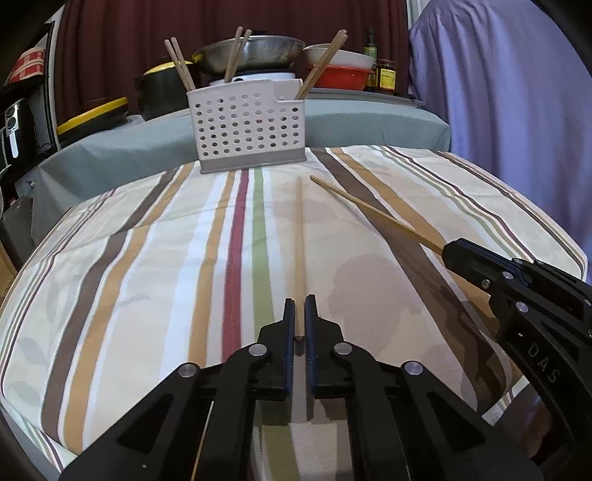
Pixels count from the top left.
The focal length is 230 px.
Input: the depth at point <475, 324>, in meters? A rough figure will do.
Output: 0.11 m.
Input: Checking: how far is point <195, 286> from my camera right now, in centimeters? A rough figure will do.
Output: 15 cm.
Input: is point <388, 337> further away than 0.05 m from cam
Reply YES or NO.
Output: YES.
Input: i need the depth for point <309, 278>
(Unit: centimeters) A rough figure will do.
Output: 15 cm.
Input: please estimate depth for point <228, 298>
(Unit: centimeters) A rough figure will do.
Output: 14 cm.
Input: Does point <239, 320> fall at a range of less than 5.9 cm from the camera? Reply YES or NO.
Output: NO.
